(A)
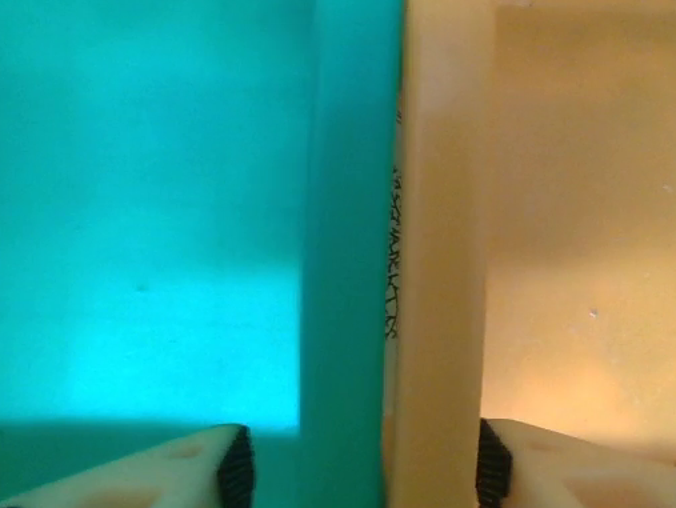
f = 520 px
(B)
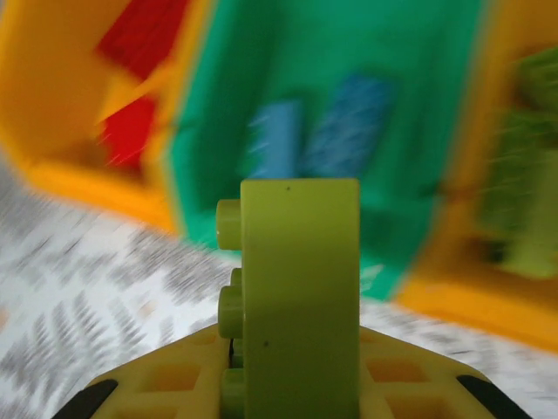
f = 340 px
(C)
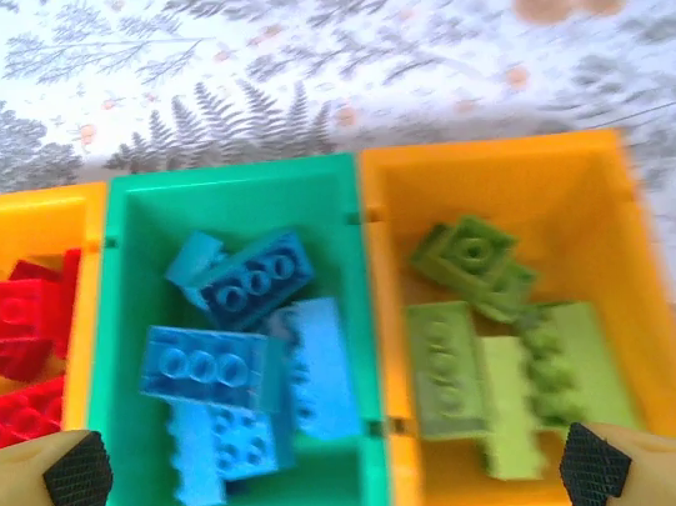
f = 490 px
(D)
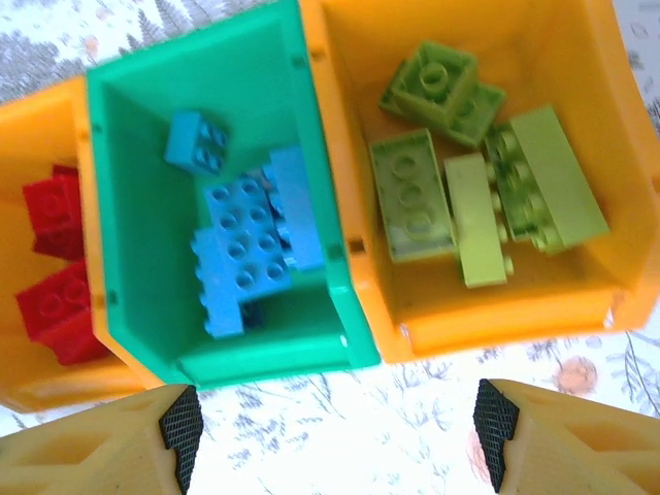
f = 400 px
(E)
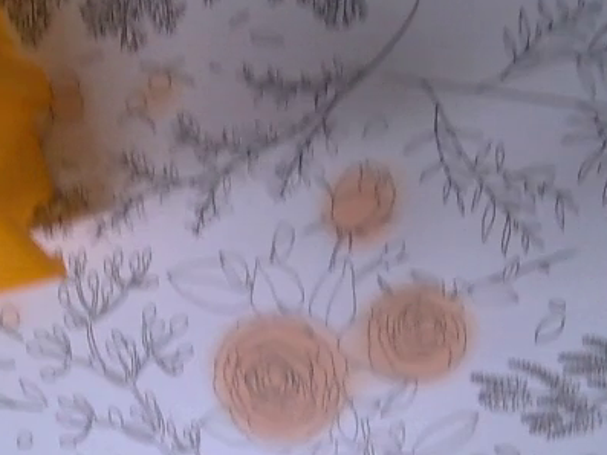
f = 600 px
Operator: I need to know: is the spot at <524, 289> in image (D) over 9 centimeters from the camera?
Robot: Yes.
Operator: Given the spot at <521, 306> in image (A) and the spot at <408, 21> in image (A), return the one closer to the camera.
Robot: The spot at <408, 21> in image (A).
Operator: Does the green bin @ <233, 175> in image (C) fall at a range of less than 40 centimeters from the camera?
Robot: Yes.
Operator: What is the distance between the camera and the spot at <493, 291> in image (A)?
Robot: 14.0 centimeters.
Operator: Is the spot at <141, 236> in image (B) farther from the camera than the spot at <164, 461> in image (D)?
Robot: Yes.
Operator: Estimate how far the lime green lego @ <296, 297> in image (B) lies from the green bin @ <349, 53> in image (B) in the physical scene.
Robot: 20.7 centimeters.
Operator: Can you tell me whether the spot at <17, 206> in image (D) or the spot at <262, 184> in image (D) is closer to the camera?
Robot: The spot at <262, 184> in image (D).
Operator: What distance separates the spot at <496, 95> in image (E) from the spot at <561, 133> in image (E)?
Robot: 1.9 centimeters.
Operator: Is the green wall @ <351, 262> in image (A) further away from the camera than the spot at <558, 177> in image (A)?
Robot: No.
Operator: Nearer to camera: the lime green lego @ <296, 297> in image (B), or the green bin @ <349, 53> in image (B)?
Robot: The lime green lego.
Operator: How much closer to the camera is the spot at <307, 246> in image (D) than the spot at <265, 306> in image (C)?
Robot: 5.9 centimeters.
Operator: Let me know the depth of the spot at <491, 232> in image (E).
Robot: 16.4 centimeters.
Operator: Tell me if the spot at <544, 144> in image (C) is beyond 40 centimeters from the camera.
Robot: No.
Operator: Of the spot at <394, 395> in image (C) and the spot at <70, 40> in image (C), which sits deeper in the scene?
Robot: The spot at <70, 40> in image (C).
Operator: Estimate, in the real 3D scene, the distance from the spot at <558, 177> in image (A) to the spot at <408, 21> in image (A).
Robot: 9.0 centimeters.
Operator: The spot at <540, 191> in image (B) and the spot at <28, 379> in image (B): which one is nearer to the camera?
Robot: The spot at <540, 191> in image (B).
